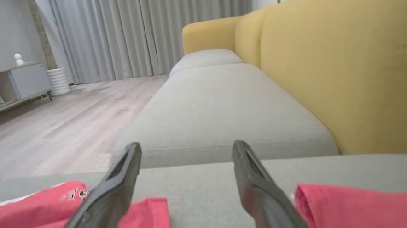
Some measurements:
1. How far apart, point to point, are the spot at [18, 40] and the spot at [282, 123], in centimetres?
The distance is about 331.8 cm.
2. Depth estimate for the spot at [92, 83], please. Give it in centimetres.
Depth: 353.7 cm.
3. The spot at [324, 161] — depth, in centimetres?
37.7 cm or so.
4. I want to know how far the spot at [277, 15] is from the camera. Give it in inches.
I'd say 45.2 in.
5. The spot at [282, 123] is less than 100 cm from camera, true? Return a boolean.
True
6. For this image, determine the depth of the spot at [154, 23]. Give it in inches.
Its depth is about 132.4 in.
